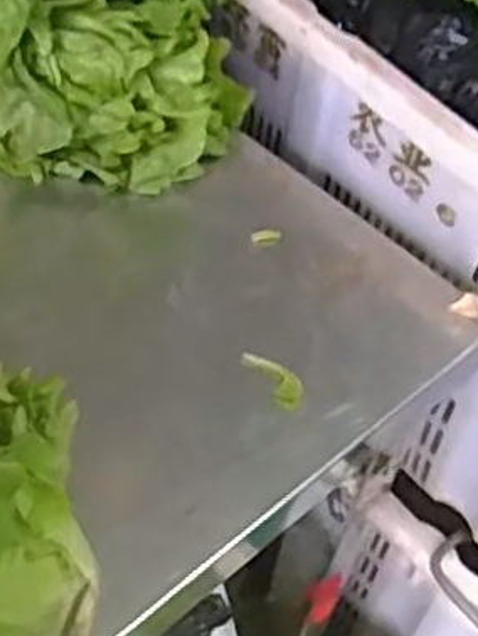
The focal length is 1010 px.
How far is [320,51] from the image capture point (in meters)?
0.72

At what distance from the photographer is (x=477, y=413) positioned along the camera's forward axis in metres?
0.78

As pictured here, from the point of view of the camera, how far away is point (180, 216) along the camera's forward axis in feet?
2.23

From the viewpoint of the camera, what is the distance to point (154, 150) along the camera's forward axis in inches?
26.86

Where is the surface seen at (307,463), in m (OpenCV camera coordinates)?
(0.037, 0.080, 0.557)

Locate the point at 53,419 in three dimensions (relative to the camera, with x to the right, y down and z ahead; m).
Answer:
(-0.092, 0.050, 0.494)

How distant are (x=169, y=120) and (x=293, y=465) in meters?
0.24

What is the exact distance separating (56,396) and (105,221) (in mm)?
207

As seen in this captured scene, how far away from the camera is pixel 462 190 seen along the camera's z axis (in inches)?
27.02

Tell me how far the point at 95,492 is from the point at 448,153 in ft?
1.05

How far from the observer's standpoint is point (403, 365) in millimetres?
615

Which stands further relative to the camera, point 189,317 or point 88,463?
point 189,317

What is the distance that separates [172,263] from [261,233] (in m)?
0.07

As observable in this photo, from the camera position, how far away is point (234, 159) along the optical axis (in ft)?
2.38

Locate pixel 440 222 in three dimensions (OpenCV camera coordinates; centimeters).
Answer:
(13.5, -6.2, 71.5)

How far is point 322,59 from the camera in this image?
726 millimetres

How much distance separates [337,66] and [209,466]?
31.1 cm

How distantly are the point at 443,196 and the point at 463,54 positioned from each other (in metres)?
0.12

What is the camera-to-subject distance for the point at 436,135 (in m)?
0.69
